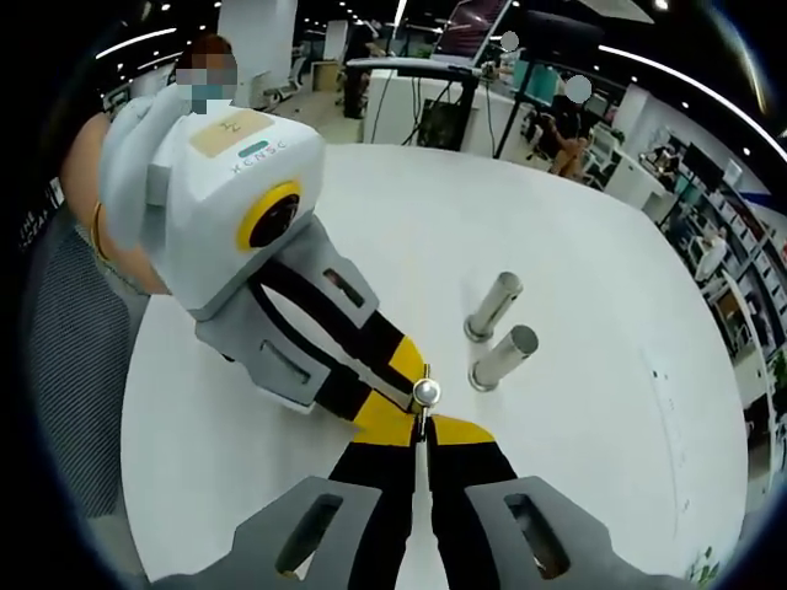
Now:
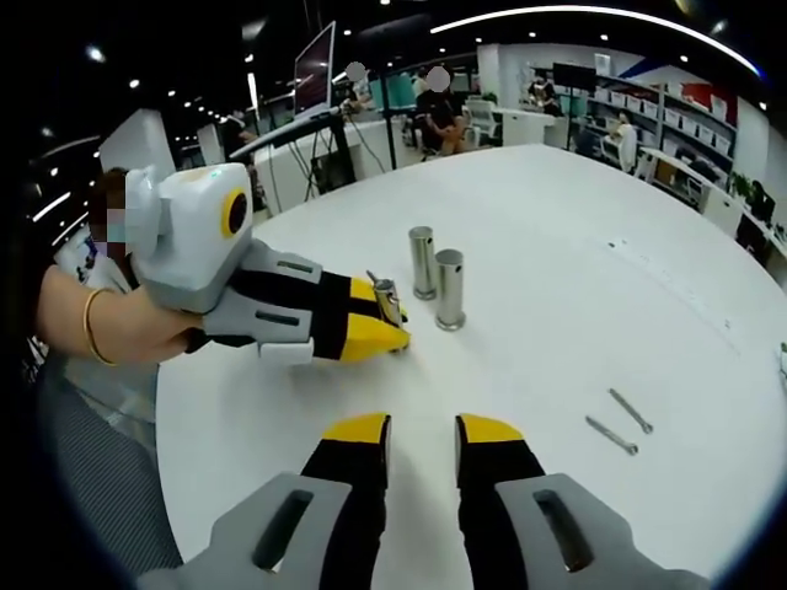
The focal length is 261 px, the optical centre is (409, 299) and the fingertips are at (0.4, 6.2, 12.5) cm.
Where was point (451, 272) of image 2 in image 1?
[517, 355]
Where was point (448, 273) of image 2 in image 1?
[513, 353]
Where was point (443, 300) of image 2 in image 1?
[490, 361]
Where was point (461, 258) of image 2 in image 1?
[535, 347]
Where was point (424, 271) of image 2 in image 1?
[490, 314]
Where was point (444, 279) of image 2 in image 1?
[506, 353]
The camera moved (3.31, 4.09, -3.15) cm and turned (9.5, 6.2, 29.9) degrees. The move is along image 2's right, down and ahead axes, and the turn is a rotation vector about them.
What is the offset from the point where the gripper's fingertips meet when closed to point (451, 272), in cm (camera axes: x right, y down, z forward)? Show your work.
Match in image 1: (517, 355)
Lens distortion: small
With the camera's turn undone = (517, 355) rotated by (-9.5, -6.2, -29.9) degrees = (513, 342)
Disparity in y = 342 − 272 = 70 px
Pixels from centre = 342 − 299 = 43 px
Depth = (focal length × move down − pixels from centre × move ahead) / disparity = (261 × 4.09 − 43 × (-3.15)) / 70 = (1067.49 − (-135.45)) / 70 = 1202.94 / 70 = 17.2 cm
Right of the camera = (x − centre x) × depth / focal length = (451 − 409) × 17.2 / 261 = 2.8 cm
Down from the camera = (y − centre y) × depth / focal length = (272 − 299) × 17.2 / 261 = -1.8 cm
Offset = (right, down, depth) − fingertips = (2.8, -1.8, 17.2) − (0.4, 6.2, 12.5) = (2.4, -8.0, 4.7) cm
Between the fingers? no
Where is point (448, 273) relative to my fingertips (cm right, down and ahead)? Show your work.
Match in image 1: (513, 353)
Lens distortion: small
With the camera's turn undone = (513, 353) rotated by (-9.5, -6.2, -29.9) degrees = (509, 342)
Disparity in y = 342 − 273 = 69 px
Pixels from centre = 342 − 299 = 43 px
Depth = (focal length × move down − pixels from centre × move ahead) / disparity = (261 × 4.09 − 43 × (-3.15)) / 69 = (1067.49 − (-135.45)) / 69 = 1202.94 / 69 = 17.4 cm
Right of the camera = (x − centre x) × depth / focal length = (448 − 409) × 17.4 / 261 = 2.6 cm
Down from the camera = (y − centre y) × depth / focal length = (273 − 299) × 17.4 / 261 = -1.7 cm
Offset = (right, down, depth) − fingertips = (2.6, -1.7, 17.4) − (0.4, 6.2, 12.5) = (2.2, -7.9, 4.9) cm
Between the fingers? no
